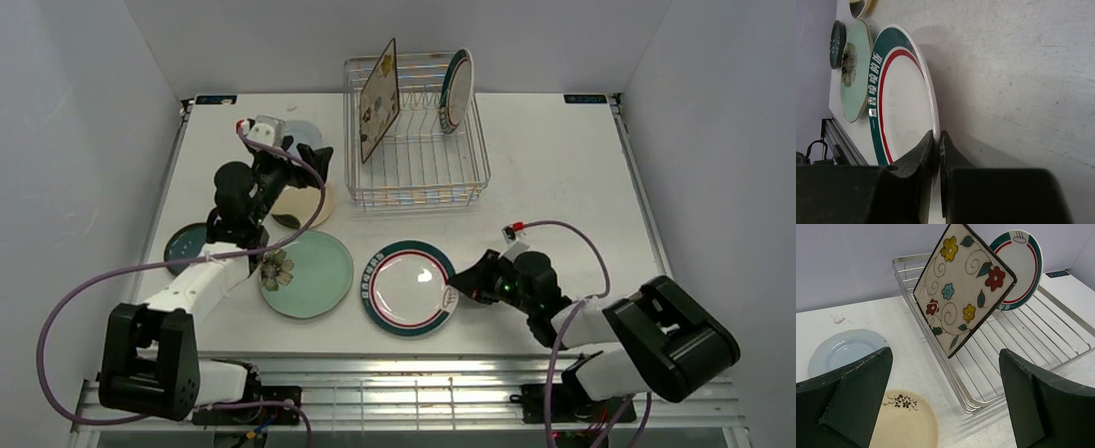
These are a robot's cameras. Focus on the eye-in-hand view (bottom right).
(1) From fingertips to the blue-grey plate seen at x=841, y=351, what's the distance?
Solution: about 34.1 centimeters
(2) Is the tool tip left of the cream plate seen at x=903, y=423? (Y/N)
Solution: N
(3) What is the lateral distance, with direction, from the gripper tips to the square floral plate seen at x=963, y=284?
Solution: right 2.6 centimeters
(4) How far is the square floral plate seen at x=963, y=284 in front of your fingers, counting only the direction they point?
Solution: about 22.6 centimeters
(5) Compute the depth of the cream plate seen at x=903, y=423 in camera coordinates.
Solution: about 33.1 centimeters
